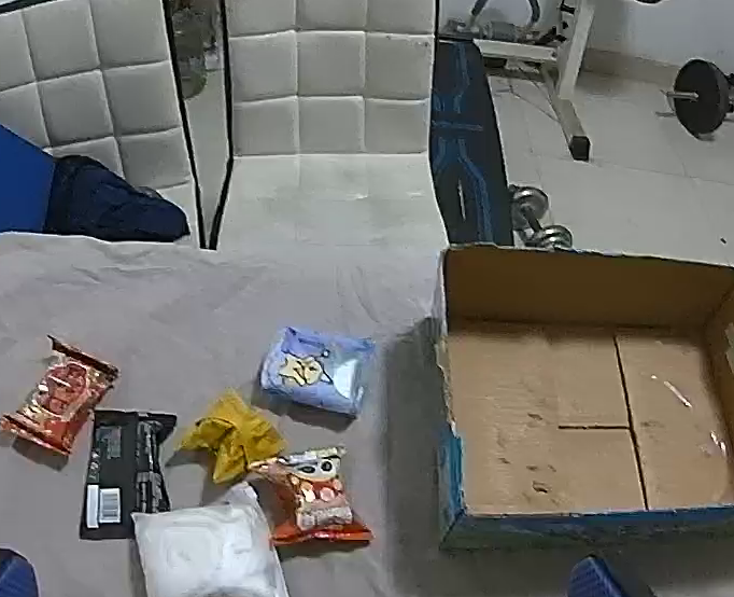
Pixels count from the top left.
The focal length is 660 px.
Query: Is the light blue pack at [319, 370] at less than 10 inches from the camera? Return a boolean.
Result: False
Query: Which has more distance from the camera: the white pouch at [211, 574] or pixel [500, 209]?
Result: Pixel [500, 209]
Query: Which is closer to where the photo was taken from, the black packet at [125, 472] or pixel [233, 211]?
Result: The black packet at [125, 472]
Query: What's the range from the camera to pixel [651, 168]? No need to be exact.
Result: Around 84 inches
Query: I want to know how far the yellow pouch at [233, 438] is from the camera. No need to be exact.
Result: Around 22 inches
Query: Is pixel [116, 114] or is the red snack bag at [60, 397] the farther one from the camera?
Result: Pixel [116, 114]
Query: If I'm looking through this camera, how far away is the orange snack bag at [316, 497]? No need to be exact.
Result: Around 20 inches
